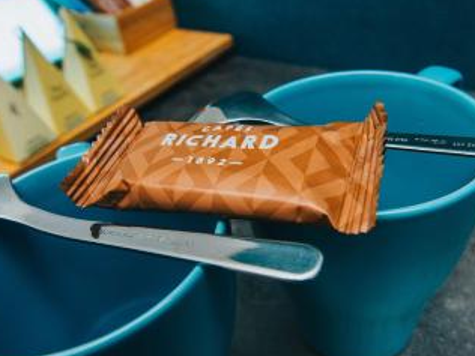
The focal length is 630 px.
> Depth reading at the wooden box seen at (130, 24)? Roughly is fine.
0.49 m
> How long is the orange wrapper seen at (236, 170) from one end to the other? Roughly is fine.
0.09 m
